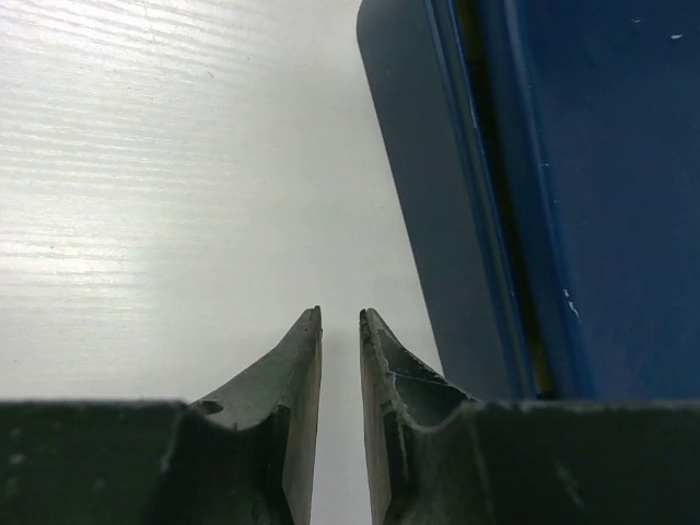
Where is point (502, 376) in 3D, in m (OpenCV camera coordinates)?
(0.050, 0.037, 0.154)

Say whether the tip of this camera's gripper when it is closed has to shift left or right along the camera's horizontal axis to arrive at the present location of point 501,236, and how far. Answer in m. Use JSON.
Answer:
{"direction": "right", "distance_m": 0.047}

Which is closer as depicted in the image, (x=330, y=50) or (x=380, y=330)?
(x=380, y=330)

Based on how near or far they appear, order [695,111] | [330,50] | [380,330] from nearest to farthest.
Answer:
[380,330] < [695,111] < [330,50]

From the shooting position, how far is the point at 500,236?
0.445 ft

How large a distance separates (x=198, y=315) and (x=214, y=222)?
0.112 ft

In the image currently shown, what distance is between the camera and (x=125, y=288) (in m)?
0.162

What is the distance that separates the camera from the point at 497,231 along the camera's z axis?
0.135 meters

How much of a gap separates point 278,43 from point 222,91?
1.06 inches

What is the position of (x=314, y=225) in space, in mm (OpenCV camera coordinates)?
(-14, -14, 181)

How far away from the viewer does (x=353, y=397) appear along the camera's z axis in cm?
19.4

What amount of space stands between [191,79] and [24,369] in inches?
4.43

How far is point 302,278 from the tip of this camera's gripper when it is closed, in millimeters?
37

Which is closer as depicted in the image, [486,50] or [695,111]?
[486,50]

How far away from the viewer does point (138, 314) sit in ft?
0.539

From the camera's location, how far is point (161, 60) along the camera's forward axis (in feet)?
0.516

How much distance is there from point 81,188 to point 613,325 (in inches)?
6.92

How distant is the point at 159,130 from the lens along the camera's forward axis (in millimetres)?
160

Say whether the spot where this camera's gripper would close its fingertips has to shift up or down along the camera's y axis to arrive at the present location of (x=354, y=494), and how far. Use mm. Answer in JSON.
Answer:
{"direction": "down", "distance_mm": 81}

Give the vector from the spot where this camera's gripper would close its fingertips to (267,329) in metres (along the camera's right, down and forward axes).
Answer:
(-0.028, 0.008, 0.030)

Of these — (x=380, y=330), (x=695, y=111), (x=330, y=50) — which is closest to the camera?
(x=380, y=330)

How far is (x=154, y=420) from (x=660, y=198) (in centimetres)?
16.2

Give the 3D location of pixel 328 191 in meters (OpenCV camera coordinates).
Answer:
(-0.008, -0.027, 0.181)

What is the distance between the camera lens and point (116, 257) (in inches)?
6.30

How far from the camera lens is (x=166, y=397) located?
0.559ft

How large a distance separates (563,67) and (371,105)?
0.072 meters

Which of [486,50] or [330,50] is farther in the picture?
[330,50]
